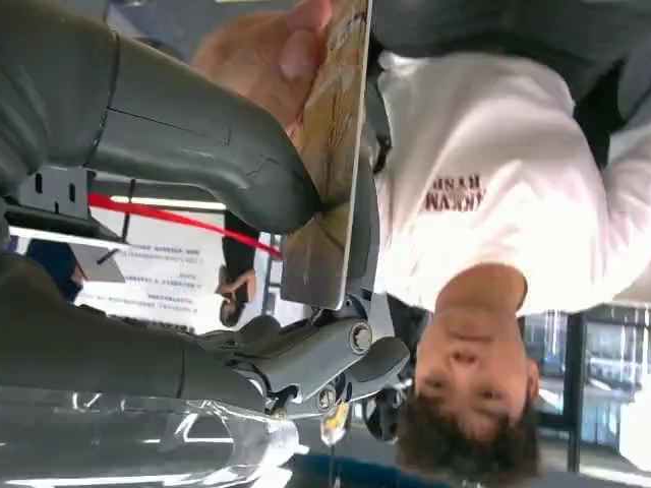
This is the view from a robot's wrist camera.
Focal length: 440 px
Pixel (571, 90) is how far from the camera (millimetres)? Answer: 794
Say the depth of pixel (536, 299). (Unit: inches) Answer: 29.7
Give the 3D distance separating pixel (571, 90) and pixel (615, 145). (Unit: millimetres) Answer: 133
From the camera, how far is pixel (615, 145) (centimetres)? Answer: 81.4
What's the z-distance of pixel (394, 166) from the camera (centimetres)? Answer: 83.1
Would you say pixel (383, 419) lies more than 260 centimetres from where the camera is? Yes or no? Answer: No
